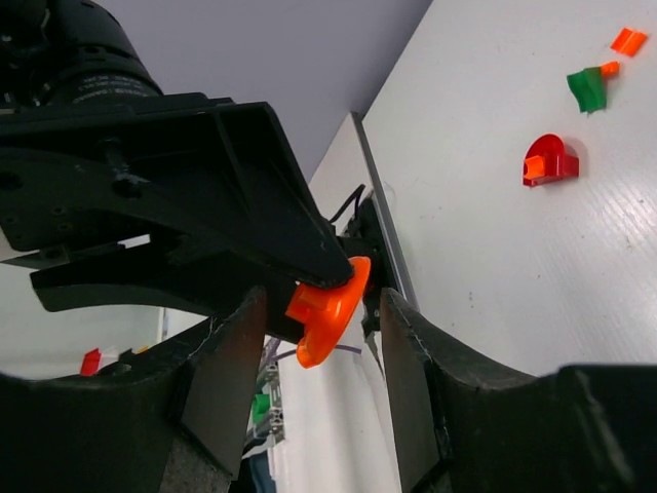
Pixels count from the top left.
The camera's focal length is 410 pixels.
The range from the camera to the spot at pixel (576, 47) is 34.7 cm.
From the lens, the spot at pixel (179, 306) is about 17.8 cm away.
The range from the camera to the spot at pixel (459, 369) is 7.4 cm.
From the viewpoint of this photo, the spot at pixel (281, 46) is 61.4 cm away.
Of the spot at pixel (479, 362) and the spot at pixel (605, 466), the camera is closer to the spot at pixel (605, 466).
Judging by eye, the spot at pixel (299, 230) is 14.8 cm from the camera.
